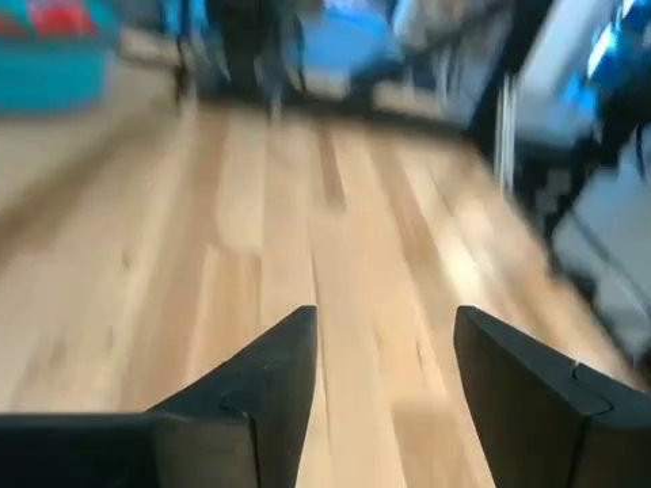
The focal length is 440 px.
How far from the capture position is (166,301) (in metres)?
0.322

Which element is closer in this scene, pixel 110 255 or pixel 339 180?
pixel 110 255

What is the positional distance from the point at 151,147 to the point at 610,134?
0.685 meters

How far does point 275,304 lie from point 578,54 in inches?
161.17

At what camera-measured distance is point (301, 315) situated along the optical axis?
99 mm

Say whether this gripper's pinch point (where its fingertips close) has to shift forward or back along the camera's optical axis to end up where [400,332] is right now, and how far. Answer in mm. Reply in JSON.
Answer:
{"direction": "forward", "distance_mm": 237}

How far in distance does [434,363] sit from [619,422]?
28.8cm

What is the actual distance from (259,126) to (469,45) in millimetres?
317

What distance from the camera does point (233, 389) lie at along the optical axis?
0.064 metres

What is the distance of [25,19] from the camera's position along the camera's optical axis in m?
0.370

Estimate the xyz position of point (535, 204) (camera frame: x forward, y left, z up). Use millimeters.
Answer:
(732, -360, 69)

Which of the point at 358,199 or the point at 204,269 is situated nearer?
the point at 204,269

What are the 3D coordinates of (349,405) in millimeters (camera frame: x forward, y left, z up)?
(286, -16, -106)

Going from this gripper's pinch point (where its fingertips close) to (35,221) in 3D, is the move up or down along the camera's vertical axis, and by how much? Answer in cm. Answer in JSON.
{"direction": "up", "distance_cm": 3.8}

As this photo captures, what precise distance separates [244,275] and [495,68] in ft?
1.579

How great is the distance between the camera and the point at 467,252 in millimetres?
453

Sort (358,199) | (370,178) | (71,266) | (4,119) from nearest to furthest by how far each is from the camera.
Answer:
(71,266), (4,119), (358,199), (370,178)

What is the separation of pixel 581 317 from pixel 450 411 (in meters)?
0.200

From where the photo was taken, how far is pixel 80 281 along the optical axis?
1.050 ft

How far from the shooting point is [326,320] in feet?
1.114

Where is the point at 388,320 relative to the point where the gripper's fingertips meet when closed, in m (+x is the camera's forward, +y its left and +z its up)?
(0.245, -0.034, -0.042)

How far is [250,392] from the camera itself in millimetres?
63

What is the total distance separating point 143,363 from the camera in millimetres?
280

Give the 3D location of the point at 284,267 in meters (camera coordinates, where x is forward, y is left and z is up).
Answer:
(0.375, 0.034, -0.020)

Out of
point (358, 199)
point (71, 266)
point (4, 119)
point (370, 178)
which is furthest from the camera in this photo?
point (370, 178)

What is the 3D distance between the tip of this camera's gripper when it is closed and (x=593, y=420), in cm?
5.7

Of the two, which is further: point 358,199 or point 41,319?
point 358,199
